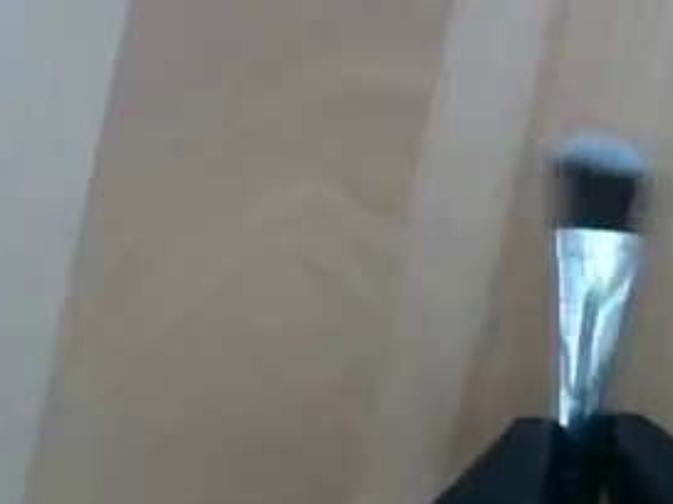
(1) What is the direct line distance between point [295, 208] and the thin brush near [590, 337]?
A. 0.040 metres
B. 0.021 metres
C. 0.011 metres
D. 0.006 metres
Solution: A
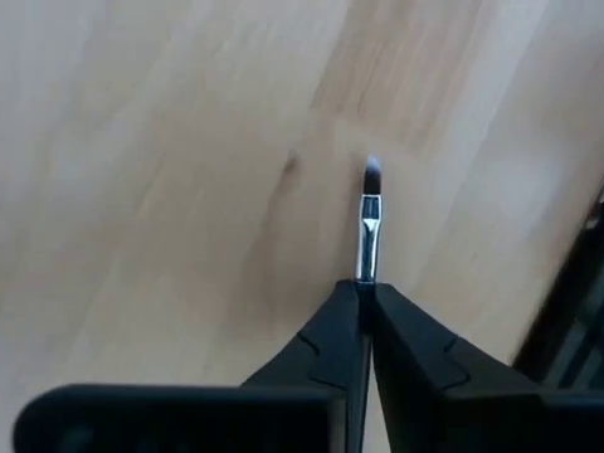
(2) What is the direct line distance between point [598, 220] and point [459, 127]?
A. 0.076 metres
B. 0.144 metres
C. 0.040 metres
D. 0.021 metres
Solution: C
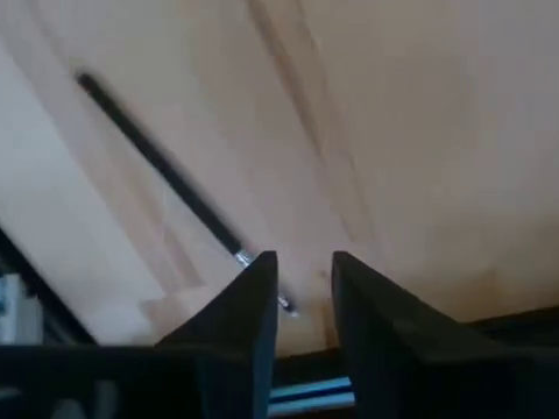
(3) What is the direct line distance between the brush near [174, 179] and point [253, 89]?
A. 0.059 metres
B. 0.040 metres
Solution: A
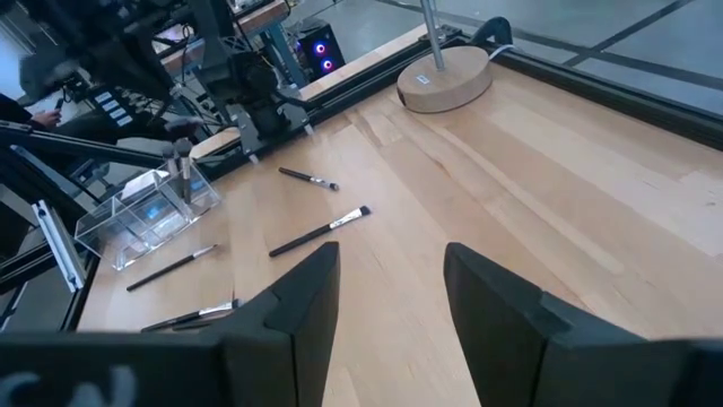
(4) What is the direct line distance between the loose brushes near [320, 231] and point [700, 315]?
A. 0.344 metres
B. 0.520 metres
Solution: A
